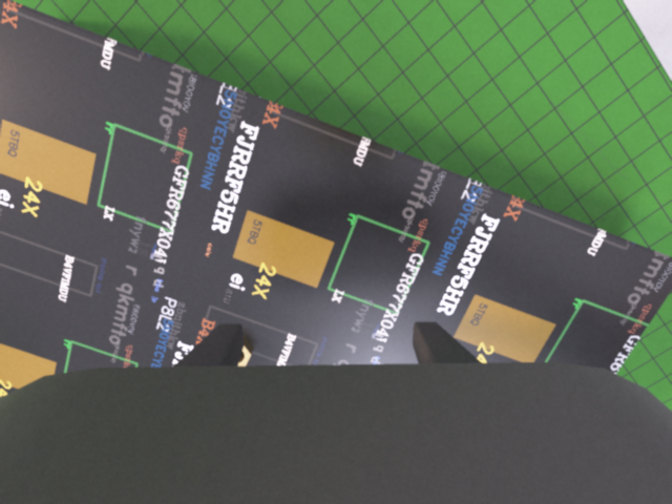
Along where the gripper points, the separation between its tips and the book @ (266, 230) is 33 millimetres.
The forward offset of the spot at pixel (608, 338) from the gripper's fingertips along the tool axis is 23 millimetres.
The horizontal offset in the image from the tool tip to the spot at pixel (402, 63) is 29 millimetres right.
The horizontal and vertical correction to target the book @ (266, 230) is 21 millimetres left and 20 millimetres up.
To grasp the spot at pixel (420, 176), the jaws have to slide right.
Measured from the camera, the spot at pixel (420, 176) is 130 millimetres away.
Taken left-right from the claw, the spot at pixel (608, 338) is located 99 millimetres right.
